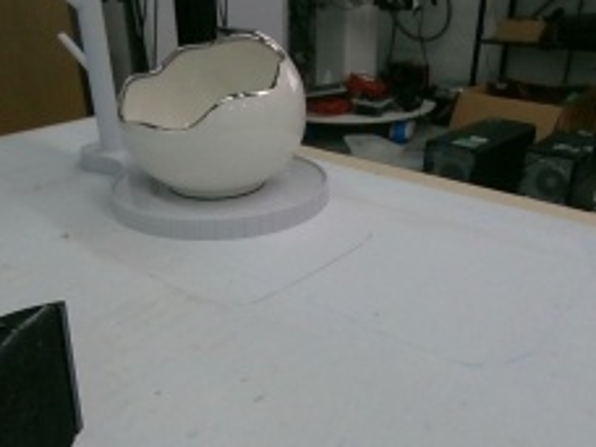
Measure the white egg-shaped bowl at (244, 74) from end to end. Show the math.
Actual span ≈ 12.6 cm
Edges: (124, 143), (304, 98)
Apparent span = √((304 - 124)² + (143 - 98)²) = 186 px
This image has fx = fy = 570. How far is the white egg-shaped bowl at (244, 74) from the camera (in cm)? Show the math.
Distance from the camera = focal length × actual span / apparent span = 570 × 12.6 / 186 = 38.6 cm
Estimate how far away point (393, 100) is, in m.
2.823
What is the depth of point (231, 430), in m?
0.227
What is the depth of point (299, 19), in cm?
289.1
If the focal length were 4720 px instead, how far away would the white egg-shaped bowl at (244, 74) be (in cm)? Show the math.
Distance from the camera = focal length × actual span / apparent span = 4720 × 12.6 / 186 = 319.7 cm
